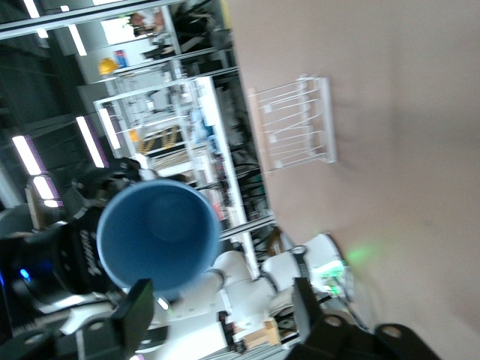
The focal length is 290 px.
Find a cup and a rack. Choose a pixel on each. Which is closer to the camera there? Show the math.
Cup: pixel (157, 235), depth ≈ 21.7 cm
Rack: pixel (295, 124), depth ≈ 98.7 cm
Depths: 21.7 < 98.7
Closer to the camera: cup
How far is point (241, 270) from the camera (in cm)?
91.3
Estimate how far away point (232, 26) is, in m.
1.377
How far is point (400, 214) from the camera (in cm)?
62.7
